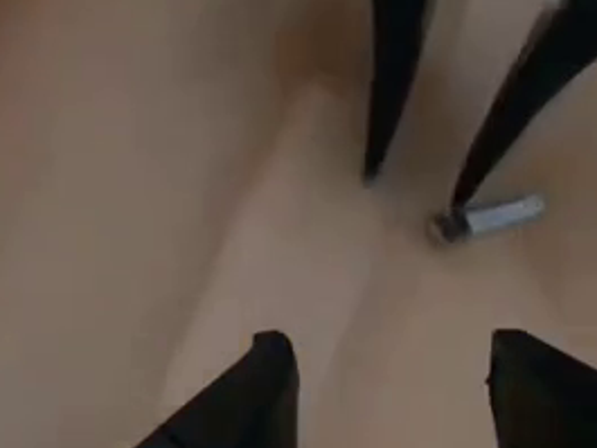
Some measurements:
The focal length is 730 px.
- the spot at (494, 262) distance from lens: 0.268 m
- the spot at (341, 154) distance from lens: 0.270 m
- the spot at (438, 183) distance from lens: 0.274 m
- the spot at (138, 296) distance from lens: 0.237 m
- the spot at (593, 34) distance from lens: 0.211 m
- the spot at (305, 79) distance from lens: 0.278 m
